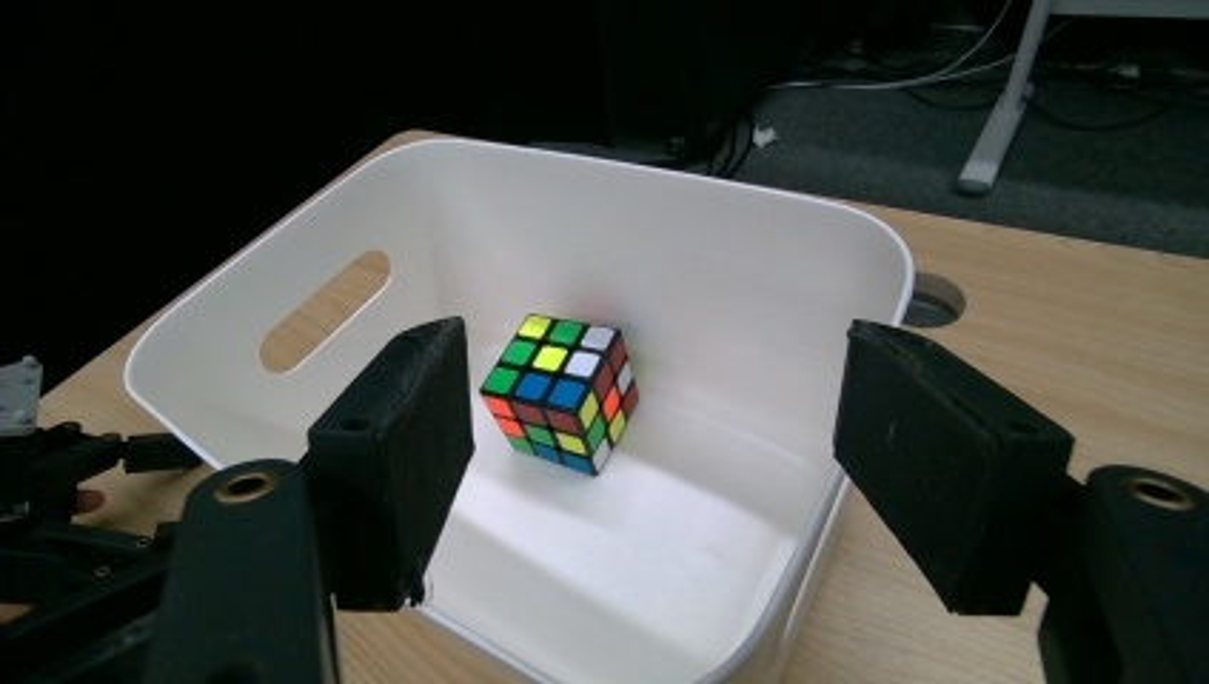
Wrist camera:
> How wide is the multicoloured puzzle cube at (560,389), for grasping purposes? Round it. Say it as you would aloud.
eight centimetres
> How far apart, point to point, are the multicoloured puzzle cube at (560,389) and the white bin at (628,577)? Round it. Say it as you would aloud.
nine centimetres
